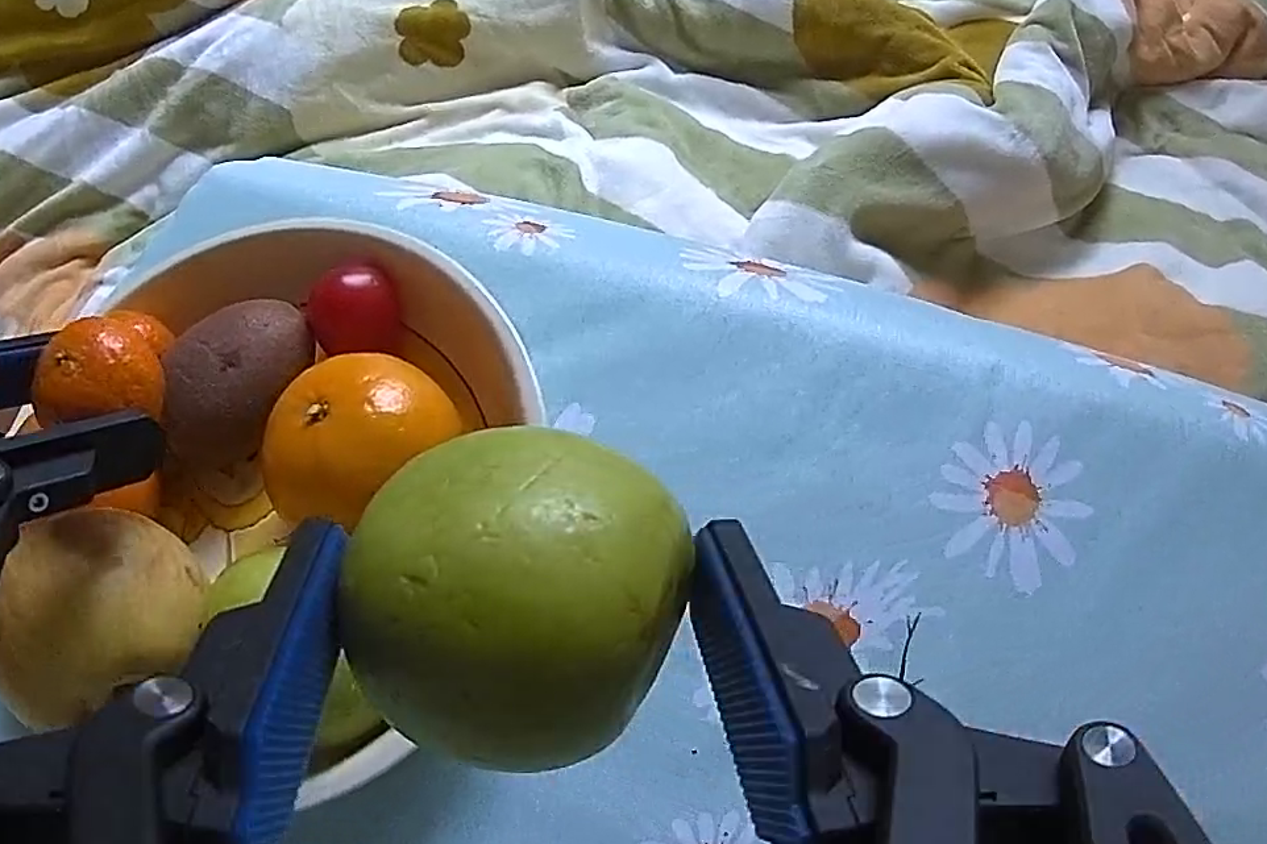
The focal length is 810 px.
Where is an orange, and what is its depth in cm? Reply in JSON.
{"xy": [354, 422], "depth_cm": 20.7}
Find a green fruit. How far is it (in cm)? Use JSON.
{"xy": [515, 576], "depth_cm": 9.4}
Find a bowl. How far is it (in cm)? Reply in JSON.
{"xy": [457, 332], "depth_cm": 25.5}
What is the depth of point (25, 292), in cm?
63.6
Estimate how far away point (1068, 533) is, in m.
0.199
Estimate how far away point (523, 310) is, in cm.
28.5
